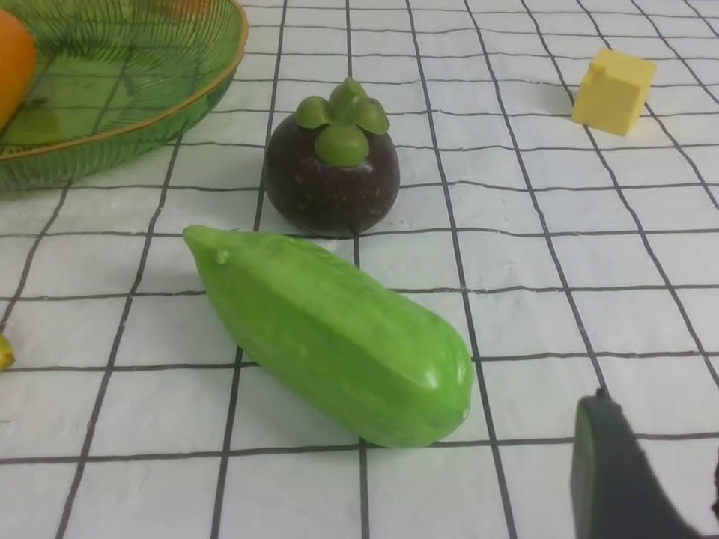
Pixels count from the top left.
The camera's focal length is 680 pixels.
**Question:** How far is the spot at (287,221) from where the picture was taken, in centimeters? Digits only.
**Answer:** 34.9

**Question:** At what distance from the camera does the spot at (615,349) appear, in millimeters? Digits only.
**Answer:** 286

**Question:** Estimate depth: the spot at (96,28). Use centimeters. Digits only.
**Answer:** 48.5

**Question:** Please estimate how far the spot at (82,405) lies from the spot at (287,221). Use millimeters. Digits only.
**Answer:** 132

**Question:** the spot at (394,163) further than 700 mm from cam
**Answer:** no

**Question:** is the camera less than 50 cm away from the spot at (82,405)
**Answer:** yes

